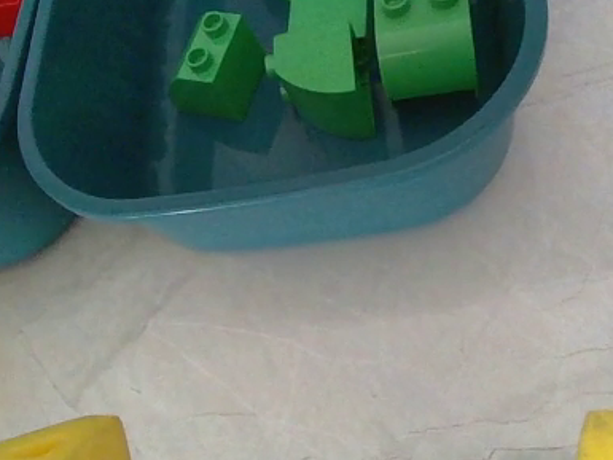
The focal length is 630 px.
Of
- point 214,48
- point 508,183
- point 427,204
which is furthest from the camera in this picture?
point 214,48

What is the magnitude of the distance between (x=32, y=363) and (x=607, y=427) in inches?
8.65

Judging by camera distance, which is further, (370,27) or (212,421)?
(370,27)

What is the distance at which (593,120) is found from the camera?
212 millimetres

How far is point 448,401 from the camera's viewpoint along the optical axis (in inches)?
7.60

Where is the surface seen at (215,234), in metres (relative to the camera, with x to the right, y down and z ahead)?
(-0.029, 0.001, 0.202)

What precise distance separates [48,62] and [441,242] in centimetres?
14.6

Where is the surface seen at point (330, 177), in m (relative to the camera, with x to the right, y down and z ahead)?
(0.006, -0.013, 0.159)

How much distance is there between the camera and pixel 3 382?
247 millimetres

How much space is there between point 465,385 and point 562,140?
9.1cm

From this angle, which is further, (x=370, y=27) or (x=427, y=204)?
(x=370, y=27)

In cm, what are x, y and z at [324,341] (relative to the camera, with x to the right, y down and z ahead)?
(0.6, 3.8, 21.3)

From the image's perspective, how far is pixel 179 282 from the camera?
23.9 centimetres

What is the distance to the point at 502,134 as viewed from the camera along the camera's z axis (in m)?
0.183

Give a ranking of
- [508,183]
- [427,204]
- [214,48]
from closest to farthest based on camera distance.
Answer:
[427,204] → [508,183] → [214,48]

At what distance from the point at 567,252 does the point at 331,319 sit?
0.081 metres

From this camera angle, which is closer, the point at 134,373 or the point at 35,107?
the point at 35,107

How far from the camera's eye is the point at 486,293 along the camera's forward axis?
0.661ft

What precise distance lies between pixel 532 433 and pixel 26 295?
0.198 metres

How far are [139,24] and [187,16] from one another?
1.02 inches

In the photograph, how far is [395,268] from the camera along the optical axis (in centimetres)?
21.4

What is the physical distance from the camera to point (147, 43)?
27.1 cm

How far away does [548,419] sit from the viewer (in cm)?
18.2
